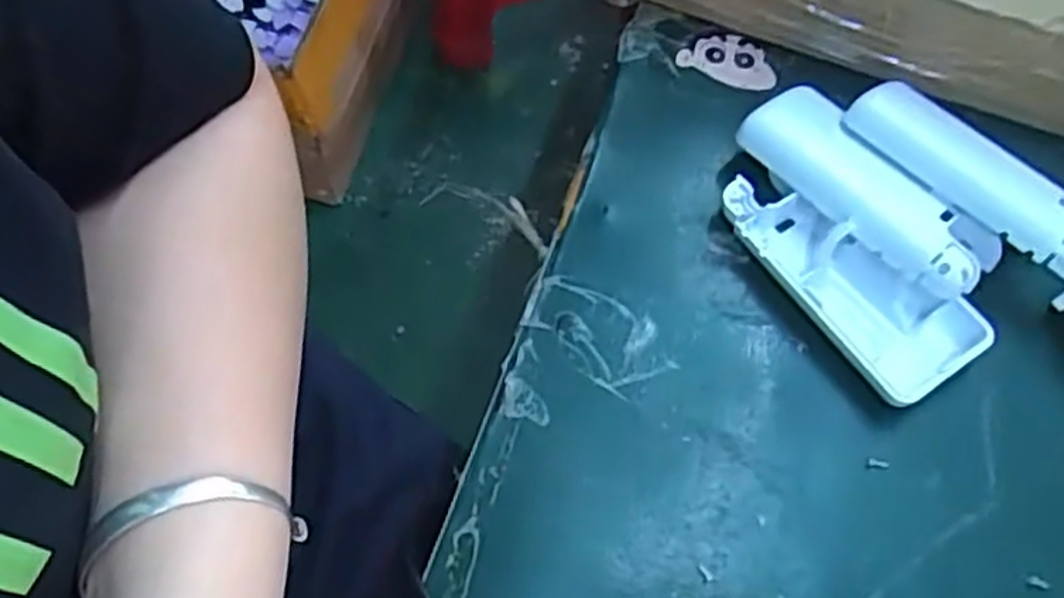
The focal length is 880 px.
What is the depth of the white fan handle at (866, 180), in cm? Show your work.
Edges: (758, 106), (973, 289)
Physical size ≈ 10.2 cm
Apparent size = √((973 − 758)² + (289 − 106)²) = 282 px
Depth = focal length × physical size / apparent size = 880 × 10.2 / 282 = 31.8 cm
